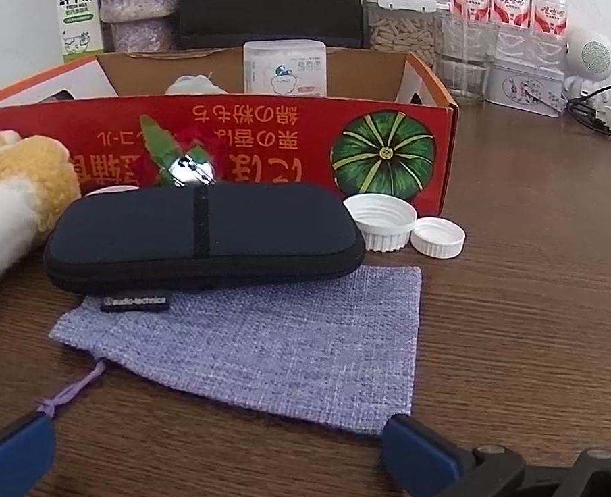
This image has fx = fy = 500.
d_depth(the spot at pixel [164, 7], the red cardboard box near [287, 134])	38.2cm
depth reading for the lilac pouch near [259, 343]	19.1cm
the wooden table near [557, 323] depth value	21.7cm
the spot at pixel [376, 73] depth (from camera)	46.3cm
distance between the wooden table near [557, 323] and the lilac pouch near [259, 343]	14.2cm
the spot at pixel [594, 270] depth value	26.1cm
